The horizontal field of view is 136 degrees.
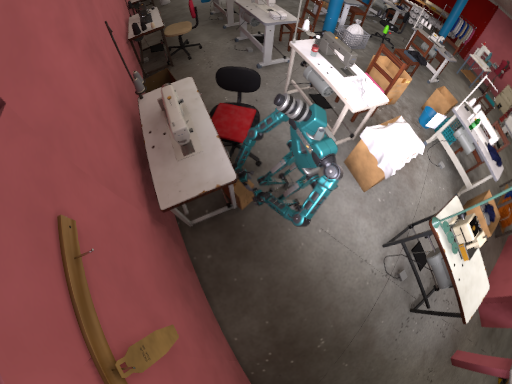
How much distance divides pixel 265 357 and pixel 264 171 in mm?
1756

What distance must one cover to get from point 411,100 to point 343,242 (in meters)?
2.783

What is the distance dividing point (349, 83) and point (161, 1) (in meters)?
5.665

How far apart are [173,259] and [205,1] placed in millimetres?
5737

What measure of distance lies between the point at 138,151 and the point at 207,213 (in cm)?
83.4

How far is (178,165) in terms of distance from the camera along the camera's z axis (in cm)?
126.7

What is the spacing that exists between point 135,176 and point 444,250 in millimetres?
2201

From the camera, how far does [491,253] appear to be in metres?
1.793

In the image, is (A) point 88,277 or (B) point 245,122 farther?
(B) point 245,122

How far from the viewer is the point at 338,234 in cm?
190.8

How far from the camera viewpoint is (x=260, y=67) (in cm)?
268.2

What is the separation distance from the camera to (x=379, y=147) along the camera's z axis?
1594 mm

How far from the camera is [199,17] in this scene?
340.2 cm

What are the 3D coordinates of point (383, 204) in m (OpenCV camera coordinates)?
(1.366, 0.134, 2.030)

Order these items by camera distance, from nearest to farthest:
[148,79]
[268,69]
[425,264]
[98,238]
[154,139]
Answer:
1. [98,238]
2. [154,139]
3. [425,264]
4. [148,79]
5. [268,69]

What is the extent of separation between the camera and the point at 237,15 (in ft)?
11.225

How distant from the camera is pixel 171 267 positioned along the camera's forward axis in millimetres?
1215

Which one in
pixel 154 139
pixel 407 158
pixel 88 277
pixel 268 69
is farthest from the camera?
pixel 268 69

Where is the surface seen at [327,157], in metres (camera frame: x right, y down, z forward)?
(0.353, -0.170, 1.016)

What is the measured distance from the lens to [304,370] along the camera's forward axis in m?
1.437

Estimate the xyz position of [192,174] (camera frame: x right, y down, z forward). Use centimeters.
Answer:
(-38.0, -10.5, 124.8)

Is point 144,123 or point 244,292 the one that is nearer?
point 144,123
